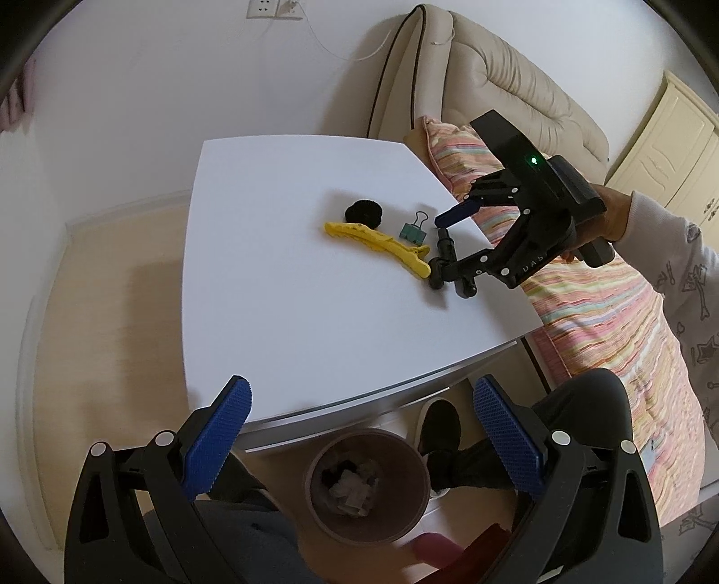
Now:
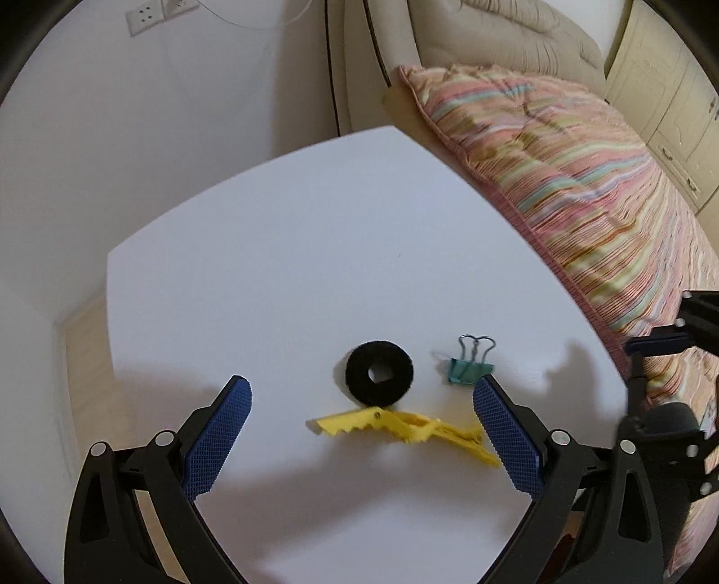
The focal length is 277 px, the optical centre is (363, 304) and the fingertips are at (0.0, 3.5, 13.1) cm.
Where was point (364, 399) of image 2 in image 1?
[354, 219]
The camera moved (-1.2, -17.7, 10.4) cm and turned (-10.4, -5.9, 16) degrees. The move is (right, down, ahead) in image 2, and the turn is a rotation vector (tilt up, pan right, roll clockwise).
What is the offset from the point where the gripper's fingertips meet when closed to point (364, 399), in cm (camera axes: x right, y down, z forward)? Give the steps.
In image 1: (354, 219)
Lens distortion: small
Corrected for the turn = (354, 219) rotated by (10.4, 5.9, -16) degrees = (351, 163)
Parallax in y = 163 - 399 = -236 px
Pixels from centre = 163 - 304 = -141 px
Depth = (focal length * move down - pixels from centre * move ahead) / parallax = (277 * (-17.7) - (-141) * 10.4) / (-236) = (-4902.9 - (-1466.4)) / (-236) = -3436.5 / (-236) = 14.6 cm
Right of the camera ≈ 0.1 cm
Down from the camera ≈ 5.2 cm
From the fingertips = (right, down, depth) - fingertips = (0.1, 5.2, 14.6) - (0.0, 3.5, 13.1) = (0.1, 1.7, 1.5) cm
Between the fingers? no
